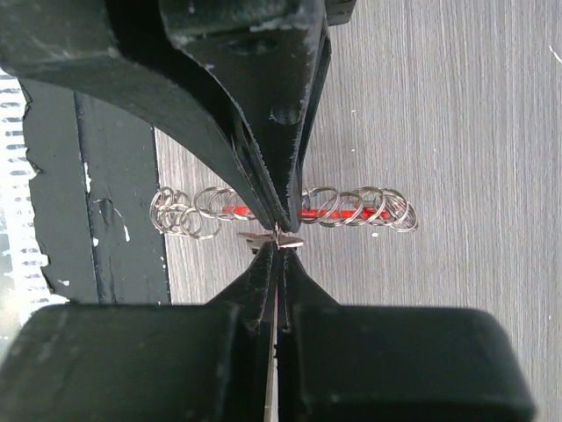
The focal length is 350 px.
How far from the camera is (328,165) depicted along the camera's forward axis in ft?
1.001

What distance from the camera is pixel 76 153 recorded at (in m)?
0.283

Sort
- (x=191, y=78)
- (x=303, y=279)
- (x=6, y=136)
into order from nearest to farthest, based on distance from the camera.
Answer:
1. (x=191, y=78)
2. (x=303, y=279)
3. (x=6, y=136)

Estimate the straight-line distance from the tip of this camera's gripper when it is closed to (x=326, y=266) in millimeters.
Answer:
175

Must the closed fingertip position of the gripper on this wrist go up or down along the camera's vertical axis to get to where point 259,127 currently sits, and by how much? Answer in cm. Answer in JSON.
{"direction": "up", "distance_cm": 3.7}

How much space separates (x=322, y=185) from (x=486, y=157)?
15.7 cm

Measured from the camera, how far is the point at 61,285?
0.962ft

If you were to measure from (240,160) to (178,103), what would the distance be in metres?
0.033

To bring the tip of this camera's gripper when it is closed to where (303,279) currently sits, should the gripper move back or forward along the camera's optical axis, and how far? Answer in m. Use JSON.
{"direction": "back", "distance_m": 0.049}

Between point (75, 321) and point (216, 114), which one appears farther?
point (216, 114)

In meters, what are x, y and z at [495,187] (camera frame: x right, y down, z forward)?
(0.201, -0.022, 0.322)

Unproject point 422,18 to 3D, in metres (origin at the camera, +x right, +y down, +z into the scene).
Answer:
(0.123, -0.169, 0.299)

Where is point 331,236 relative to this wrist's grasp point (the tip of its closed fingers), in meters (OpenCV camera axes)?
(0.047, 0.005, 0.163)

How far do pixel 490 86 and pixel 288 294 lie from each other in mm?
321

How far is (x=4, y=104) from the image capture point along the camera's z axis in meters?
0.274

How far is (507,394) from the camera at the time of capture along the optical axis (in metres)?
0.029

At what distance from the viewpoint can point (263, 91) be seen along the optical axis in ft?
0.199

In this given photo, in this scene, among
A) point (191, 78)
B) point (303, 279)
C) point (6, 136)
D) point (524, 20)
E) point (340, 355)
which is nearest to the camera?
point (340, 355)

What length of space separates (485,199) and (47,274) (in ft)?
1.308

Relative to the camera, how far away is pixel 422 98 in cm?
30.6

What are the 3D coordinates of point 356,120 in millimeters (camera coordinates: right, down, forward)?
(65, -79, 303)

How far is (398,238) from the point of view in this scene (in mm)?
318

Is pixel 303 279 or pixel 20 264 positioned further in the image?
pixel 20 264

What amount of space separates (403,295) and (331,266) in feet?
0.251

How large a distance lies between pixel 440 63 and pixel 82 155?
12.60 inches

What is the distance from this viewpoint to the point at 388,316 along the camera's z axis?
0.112ft

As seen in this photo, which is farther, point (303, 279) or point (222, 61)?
point (303, 279)
